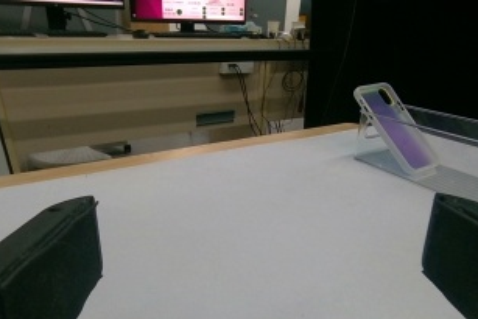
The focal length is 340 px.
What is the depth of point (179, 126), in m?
1.606
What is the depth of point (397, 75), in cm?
112.8
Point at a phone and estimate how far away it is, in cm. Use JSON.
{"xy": [382, 108], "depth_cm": 48.2}
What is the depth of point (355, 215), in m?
0.351
